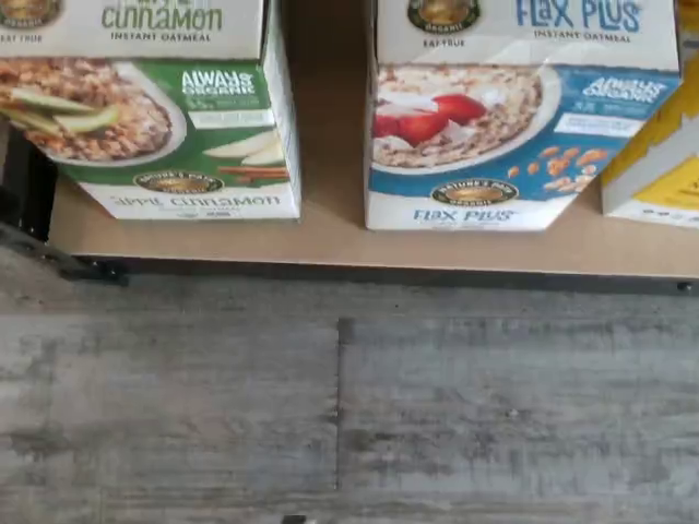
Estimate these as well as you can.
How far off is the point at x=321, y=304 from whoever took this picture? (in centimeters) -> 53.2
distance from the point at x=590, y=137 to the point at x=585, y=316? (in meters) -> 0.248
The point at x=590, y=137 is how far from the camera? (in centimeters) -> 31.5
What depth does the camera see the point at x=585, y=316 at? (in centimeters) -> 53.0
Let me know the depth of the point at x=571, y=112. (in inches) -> 11.7
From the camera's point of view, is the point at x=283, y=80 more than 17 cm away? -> Yep
